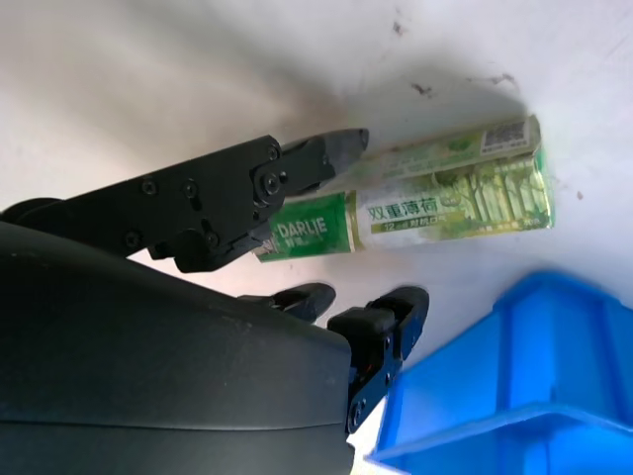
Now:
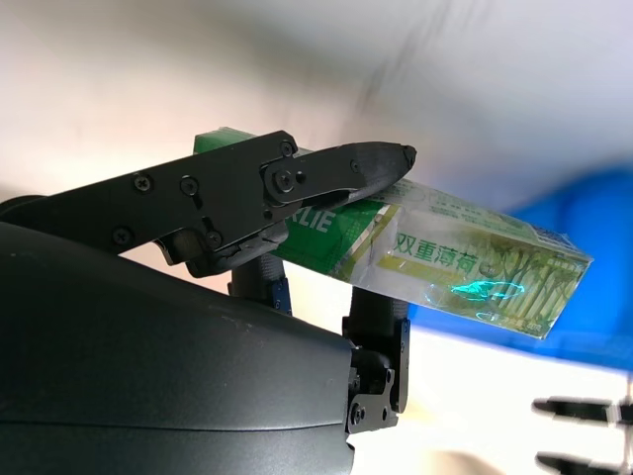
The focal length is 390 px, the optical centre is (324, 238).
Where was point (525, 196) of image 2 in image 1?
[476, 306]
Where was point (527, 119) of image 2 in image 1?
hidden
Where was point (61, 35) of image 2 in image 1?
[141, 151]
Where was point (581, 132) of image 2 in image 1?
[503, 245]
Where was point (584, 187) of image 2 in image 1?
[518, 295]
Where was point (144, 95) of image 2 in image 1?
hidden
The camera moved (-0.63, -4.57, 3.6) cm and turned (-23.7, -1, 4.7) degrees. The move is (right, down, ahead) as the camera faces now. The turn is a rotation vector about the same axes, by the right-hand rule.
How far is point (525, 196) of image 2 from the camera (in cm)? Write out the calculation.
Match in image 1: (476, 306)
Lens distortion: small
Corrected for the turn = (476, 306) rotated by (23.7, 1, -4.7) degrees = (486, 129)
Parallax in y = 129 - 196 = -67 px
Pixels from centre = 129 - 238 = -109 px
Depth = (focal length · move down - pixels from centre · move ahead) / parallax = (390 · (-4.57) - (-109) · 3.6) / (-67) = (-1782.3 - (-392.4)) / (-67) = -1389.9 / (-67) = 20.7 cm
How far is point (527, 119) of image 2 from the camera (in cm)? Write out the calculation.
Match in image 1: hidden, so can't triangulate
Depth by eye ≈ 15.5 cm
